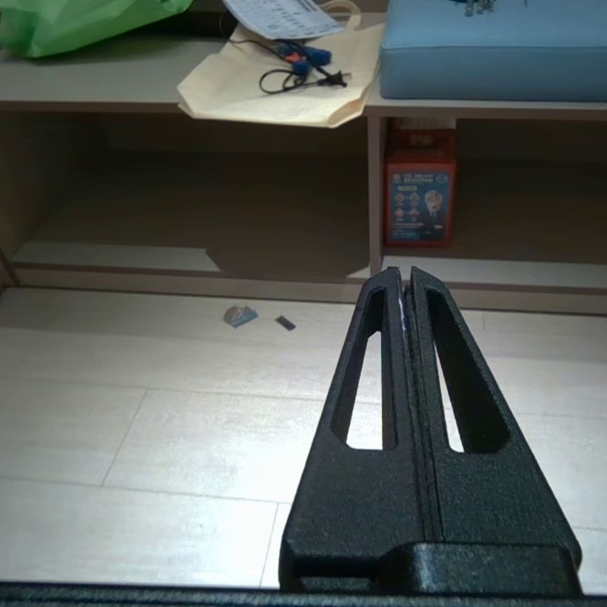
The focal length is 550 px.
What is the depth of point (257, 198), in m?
1.294
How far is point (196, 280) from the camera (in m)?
1.131
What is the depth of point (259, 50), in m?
1.013
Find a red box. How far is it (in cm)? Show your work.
Position in the image: (422, 150)
Edge pixels: (418, 246), (421, 130)
Apparent size = √((421 - 418)² + (246 - 130)²) = 116 px
Physical size ≈ 23.1 cm
Distance = focal length · physical size / apparent size = 550 · 23.1 / 116 = 109.5 cm
